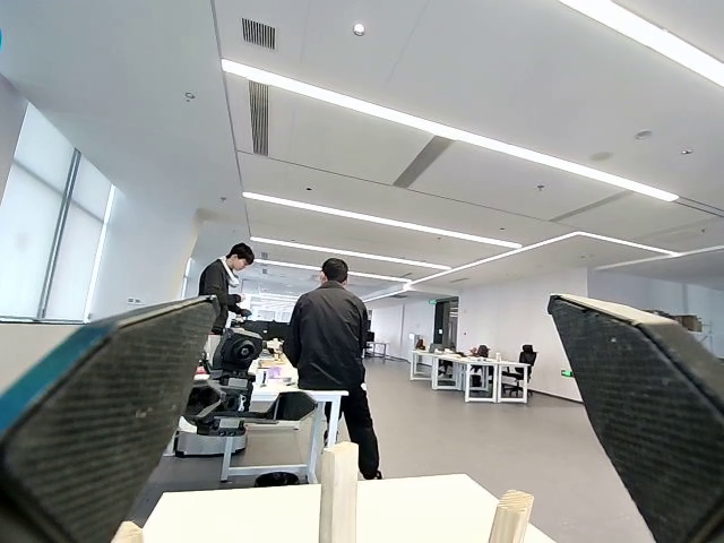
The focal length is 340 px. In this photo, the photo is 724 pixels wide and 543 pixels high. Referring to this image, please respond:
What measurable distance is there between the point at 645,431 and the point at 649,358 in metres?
0.01

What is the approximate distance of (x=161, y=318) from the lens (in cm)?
7.2

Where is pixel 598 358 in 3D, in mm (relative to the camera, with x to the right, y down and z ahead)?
(48, 15, 75)

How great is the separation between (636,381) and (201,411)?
34.8cm

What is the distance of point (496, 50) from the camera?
189.2 cm

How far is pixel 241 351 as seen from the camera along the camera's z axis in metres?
0.35

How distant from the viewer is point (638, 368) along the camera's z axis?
0.06 m

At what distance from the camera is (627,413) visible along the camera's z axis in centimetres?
6.6

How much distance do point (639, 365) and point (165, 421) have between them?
9.6 centimetres

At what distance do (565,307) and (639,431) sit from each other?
3.6 cm

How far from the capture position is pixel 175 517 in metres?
0.59

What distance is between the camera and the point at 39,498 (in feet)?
0.15

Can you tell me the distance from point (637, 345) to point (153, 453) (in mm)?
97

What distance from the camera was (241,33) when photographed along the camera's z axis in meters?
1.85

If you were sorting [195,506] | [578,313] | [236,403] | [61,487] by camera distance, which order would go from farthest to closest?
1. [195,506]
2. [236,403]
3. [578,313]
4. [61,487]

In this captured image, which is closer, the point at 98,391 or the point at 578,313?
the point at 98,391

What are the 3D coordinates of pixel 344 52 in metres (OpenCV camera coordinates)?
(-0.188, -1.314, 1.932)

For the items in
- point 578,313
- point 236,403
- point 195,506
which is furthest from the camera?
point 195,506

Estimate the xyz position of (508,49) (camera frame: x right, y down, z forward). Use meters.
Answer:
(0.712, -1.300, 1.881)

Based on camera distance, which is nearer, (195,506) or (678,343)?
(678,343)

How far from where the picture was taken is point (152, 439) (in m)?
0.07

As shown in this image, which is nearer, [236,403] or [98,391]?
[98,391]
